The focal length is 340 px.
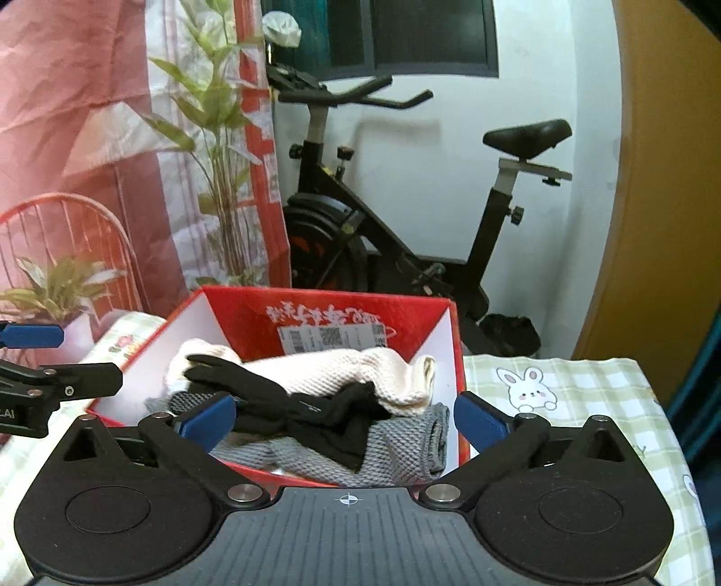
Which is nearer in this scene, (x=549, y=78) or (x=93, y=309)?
(x=93, y=309)

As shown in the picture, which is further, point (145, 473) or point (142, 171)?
point (142, 171)

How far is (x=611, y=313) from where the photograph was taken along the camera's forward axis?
0.486 meters

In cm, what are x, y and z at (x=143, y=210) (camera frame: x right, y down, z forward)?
(-42.2, -21.9, 58.9)

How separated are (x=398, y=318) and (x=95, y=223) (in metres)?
0.577

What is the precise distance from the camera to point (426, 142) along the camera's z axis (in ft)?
3.405

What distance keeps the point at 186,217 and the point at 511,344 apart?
3.594 ft

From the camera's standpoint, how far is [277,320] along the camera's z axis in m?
0.396

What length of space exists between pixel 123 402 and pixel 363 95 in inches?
28.21

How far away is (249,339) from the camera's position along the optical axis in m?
0.421

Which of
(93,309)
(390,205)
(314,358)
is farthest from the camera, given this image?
(390,205)

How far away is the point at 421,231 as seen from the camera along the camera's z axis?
1210 millimetres

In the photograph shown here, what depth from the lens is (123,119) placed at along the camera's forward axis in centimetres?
47.0

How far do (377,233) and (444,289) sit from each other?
0.320 metres

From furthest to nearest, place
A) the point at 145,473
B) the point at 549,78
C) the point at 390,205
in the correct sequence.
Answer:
1. the point at 390,205
2. the point at 549,78
3. the point at 145,473

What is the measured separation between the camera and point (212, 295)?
39.9 cm

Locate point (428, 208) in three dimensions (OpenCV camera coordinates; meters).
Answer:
(0.301, -0.385, 1.156)

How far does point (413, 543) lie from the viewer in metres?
0.044

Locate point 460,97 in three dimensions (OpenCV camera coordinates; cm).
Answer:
(38.5, -73.0, 90.7)

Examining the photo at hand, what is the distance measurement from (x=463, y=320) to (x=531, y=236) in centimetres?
41.3

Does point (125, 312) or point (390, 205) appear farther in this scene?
point (390, 205)

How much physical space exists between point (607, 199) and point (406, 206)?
743mm

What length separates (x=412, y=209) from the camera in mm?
1187
